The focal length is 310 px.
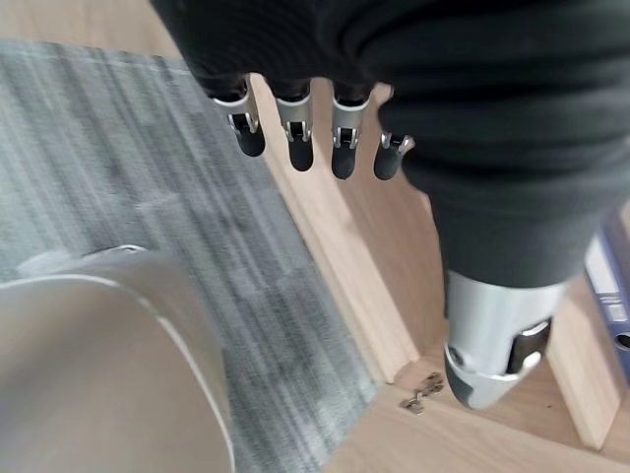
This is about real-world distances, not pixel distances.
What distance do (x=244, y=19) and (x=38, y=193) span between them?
61.7cm

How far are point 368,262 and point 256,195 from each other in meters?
0.288

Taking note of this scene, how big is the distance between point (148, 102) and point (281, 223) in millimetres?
340

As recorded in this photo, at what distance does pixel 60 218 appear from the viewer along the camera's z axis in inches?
19.60

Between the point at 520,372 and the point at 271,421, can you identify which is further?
the point at 271,421

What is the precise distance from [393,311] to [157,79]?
2.252 feet

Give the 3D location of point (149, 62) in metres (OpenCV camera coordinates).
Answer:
(-0.339, -0.370, 0.603)

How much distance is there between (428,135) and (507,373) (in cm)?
5.6

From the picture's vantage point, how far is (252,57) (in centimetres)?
6.8

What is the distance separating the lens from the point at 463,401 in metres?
0.083

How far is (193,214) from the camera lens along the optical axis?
0.598 m

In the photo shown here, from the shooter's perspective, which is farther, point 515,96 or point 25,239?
point 25,239

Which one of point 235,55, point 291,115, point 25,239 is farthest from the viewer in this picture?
point 25,239

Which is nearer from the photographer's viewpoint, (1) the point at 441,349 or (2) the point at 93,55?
(2) the point at 93,55

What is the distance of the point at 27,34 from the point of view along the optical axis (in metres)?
0.458

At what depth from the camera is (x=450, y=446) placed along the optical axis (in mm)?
478

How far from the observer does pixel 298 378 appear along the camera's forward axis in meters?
0.641

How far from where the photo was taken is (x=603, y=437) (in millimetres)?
362

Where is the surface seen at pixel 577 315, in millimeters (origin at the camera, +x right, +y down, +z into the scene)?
(311, 79, 374)

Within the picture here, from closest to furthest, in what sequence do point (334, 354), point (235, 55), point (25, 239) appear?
point (235, 55) < point (25, 239) < point (334, 354)

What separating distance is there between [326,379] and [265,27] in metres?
0.691

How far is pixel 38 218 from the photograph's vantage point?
0.485 metres

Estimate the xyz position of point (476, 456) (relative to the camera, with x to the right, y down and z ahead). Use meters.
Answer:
(0.222, 0.295, 0.440)
